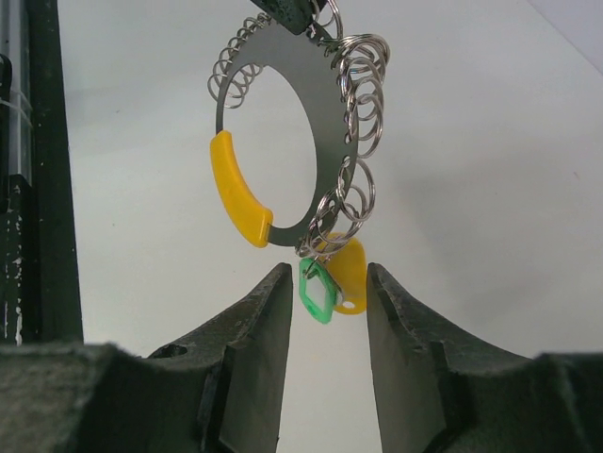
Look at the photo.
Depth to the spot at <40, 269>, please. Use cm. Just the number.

35.4

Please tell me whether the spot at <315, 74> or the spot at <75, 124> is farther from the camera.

spot at <75, 124>

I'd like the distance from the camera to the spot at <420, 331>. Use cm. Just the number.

8.3

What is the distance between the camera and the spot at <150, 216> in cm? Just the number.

38.2

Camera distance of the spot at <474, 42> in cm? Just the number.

57.0

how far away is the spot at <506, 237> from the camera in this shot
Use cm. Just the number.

39.4

